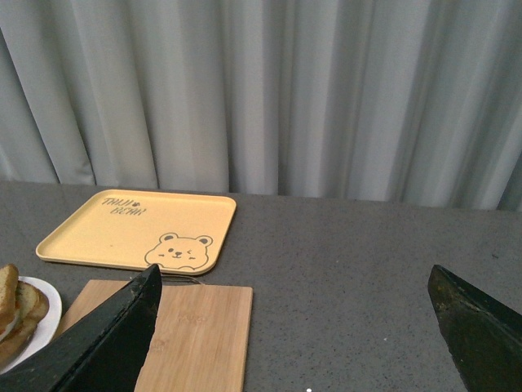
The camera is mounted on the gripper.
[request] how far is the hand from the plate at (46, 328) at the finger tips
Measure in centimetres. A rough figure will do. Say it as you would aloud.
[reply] forty-two centimetres
